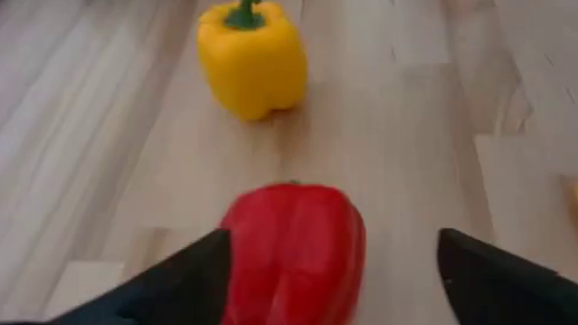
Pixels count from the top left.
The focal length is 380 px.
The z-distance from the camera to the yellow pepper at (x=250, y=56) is 24.7 cm.
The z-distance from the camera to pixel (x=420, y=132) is 27.5 cm.
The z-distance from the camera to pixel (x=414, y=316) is 20.0 cm.
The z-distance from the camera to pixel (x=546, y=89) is 28.2 cm.
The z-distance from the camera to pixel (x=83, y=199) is 28.2 cm.
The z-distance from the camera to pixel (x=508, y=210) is 22.8 cm.
